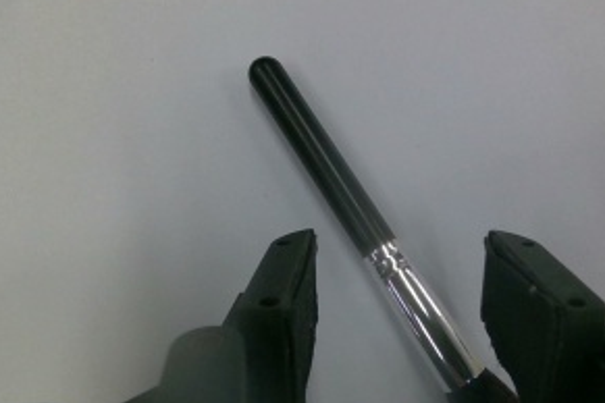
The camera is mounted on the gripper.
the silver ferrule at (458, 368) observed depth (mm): 127
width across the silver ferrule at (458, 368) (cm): 1.1
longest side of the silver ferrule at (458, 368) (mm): 46
